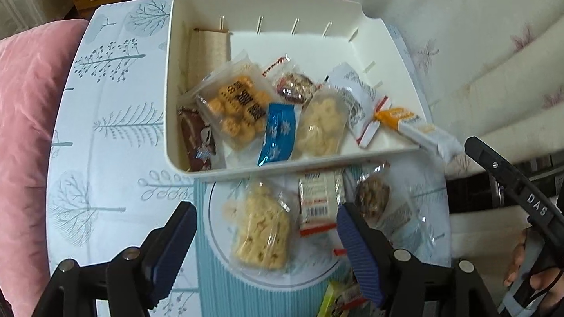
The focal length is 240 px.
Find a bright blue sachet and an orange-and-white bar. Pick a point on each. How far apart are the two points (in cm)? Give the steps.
Bright blue sachet: pixel (277, 134), depth: about 25.8 cm
Orange-and-white bar: pixel (414, 125), depth: about 25.9 cm
Difference across the image: about 17.5 cm
Depth difference = 25.9 - 25.8 = 0.1 cm
Distance = sqrt(difference across the image^2 + depth difference^2) = sqrt(17.5^2 + 0.1^2) = 17.5 cm
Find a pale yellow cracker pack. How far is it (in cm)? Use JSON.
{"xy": [261, 231], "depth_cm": 25.2}
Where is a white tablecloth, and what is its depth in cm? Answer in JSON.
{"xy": [116, 122], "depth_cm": 28.0}
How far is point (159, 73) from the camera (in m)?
0.31
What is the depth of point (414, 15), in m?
0.40
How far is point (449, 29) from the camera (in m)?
0.32
